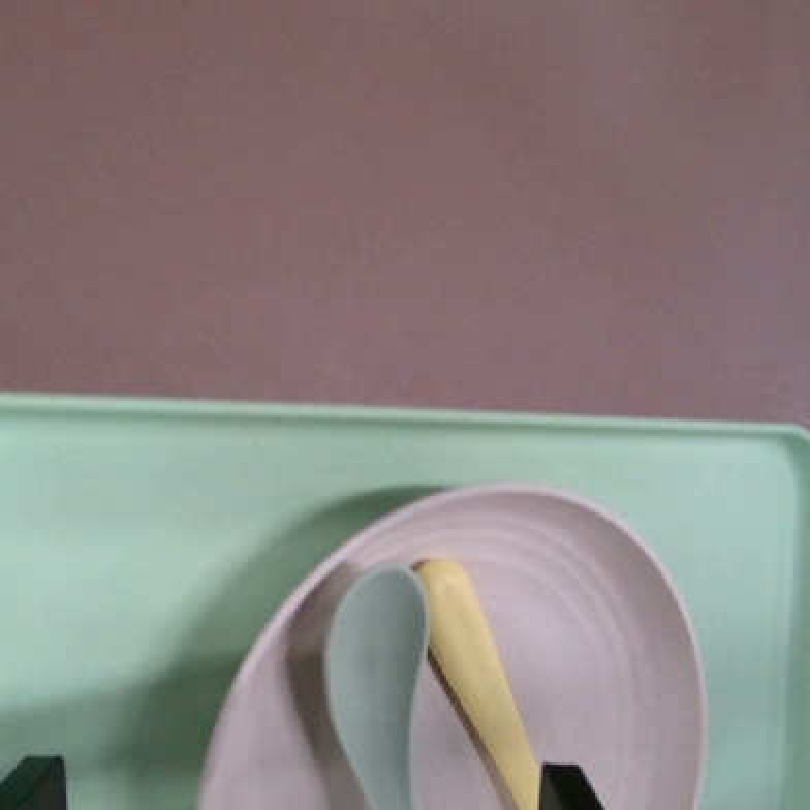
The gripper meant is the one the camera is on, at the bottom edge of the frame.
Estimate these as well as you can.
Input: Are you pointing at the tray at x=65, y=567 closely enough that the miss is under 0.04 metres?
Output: No
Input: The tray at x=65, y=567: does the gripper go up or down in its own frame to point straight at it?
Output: Go up.
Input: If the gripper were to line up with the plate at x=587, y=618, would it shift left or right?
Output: It's right for the plate at x=587, y=618.
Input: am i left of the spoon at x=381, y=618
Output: Yes
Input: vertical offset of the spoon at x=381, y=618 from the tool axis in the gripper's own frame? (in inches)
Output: Go 0.8 inches up.
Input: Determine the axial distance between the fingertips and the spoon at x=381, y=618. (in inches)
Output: The spoon at x=381, y=618: 3.1 inches.
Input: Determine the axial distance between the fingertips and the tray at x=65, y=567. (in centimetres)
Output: About 4.8 centimetres, forward only.
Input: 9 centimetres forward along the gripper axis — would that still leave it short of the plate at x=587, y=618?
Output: Yes
